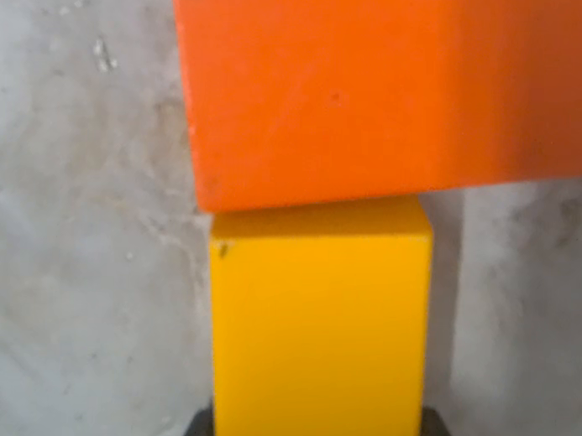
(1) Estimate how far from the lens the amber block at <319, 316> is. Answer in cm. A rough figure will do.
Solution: 8 cm.
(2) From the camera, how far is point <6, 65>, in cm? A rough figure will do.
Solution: 8 cm.
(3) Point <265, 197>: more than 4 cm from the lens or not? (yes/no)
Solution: Yes.
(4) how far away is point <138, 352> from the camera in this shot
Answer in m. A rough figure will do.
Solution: 0.10 m.
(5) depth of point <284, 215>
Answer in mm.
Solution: 77 mm.
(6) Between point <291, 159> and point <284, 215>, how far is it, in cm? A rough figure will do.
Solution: 1 cm.
